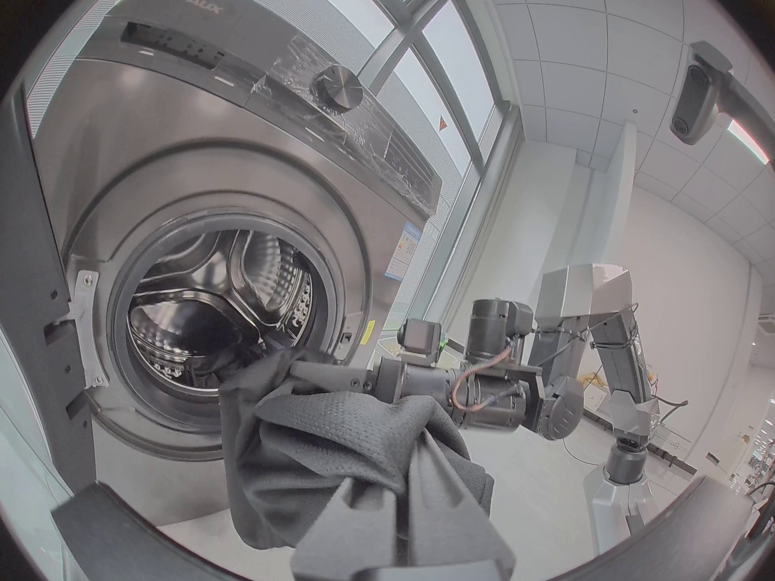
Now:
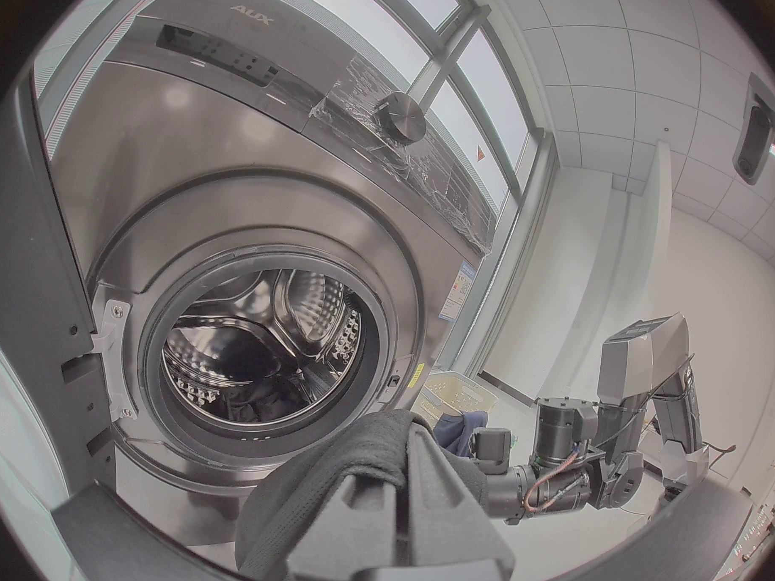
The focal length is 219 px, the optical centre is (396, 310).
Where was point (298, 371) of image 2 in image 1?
[260, 340]
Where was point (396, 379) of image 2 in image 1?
[348, 336]
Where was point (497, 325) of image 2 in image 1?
[459, 293]
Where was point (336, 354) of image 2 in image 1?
[295, 321]
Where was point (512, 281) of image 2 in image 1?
[473, 250]
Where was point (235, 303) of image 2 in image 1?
[192, 276]
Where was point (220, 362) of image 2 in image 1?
[183, 338]
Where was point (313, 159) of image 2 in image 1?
[255, 130]
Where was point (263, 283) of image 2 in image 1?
[218, 254]
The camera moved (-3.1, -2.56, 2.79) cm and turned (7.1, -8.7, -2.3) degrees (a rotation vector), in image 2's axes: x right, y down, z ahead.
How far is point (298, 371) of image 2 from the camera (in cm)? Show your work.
Same point in image 1: (260, 340)
Lens distortion: too large to triangulate
Estimated depth ≈ 56.7 cm
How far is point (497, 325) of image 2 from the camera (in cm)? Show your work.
Same point in image 1: (459, 293)
Lens distortion: small
With the camera's turn undone = (459, 293) rotated by (-7.1, 8.7, 2.3) degrees = (497, 323)
Shift in y = 323 − 325 = -2 px, too small to triangulate
Estimated depth ≈ 214.1 cm
